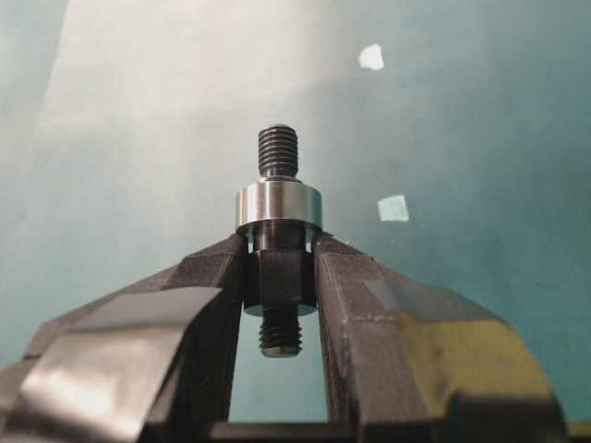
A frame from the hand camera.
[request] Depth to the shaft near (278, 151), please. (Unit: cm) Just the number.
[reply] 16.2
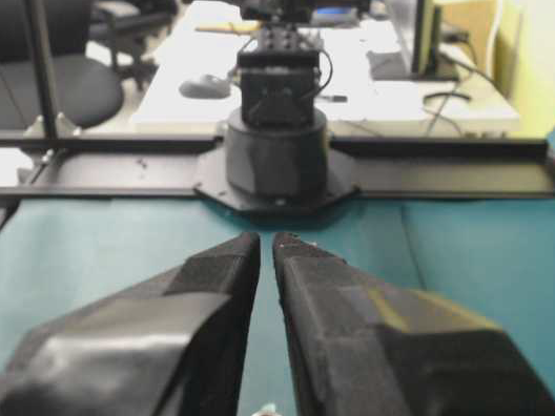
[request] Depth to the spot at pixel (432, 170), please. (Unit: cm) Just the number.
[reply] 79.1
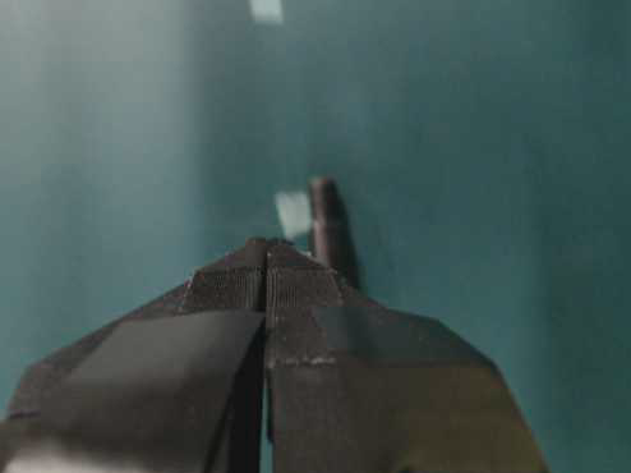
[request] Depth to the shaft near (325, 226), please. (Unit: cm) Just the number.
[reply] 30.9
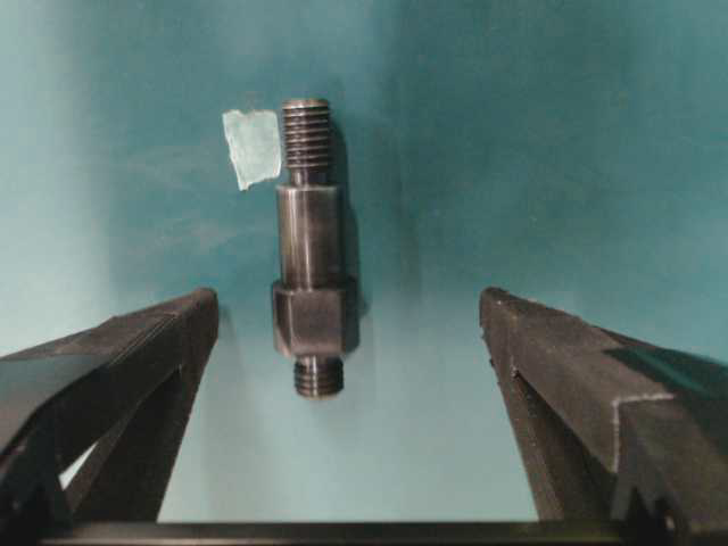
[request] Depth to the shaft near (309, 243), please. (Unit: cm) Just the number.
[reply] 14.9
